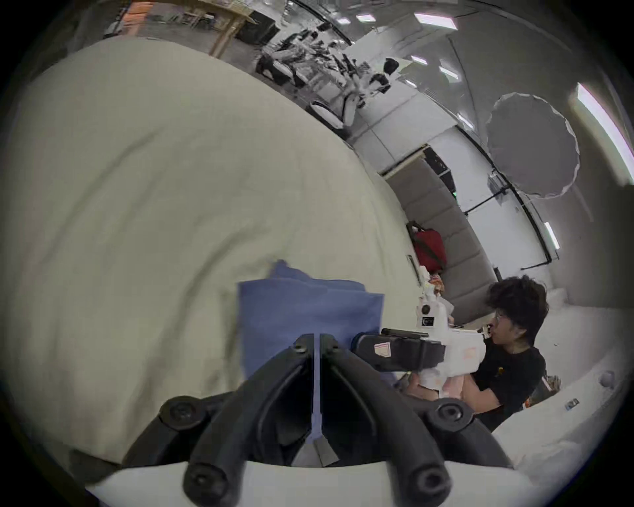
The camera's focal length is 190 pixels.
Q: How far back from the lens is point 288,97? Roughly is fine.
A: About 241 cm
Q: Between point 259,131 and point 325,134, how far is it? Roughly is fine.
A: About 52 cm
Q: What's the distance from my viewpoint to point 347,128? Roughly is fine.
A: About 222 cm
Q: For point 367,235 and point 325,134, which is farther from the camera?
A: Point 325,134
